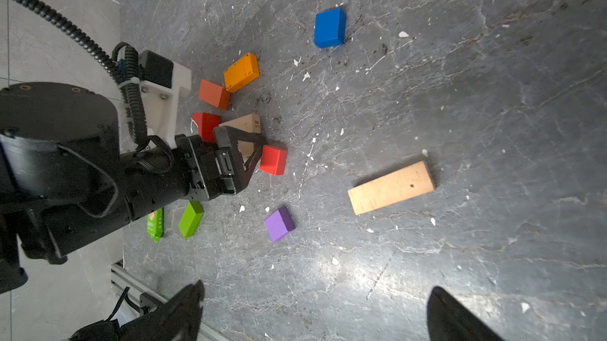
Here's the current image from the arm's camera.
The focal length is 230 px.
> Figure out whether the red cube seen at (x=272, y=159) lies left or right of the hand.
left
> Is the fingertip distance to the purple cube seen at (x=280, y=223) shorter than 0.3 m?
yes
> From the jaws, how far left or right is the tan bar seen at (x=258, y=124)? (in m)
left 0.074 m
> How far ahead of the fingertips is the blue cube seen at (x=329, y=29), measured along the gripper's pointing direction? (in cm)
about 21.3 cm
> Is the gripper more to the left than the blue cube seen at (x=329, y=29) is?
yes
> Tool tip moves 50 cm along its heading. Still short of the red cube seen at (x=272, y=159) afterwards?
no
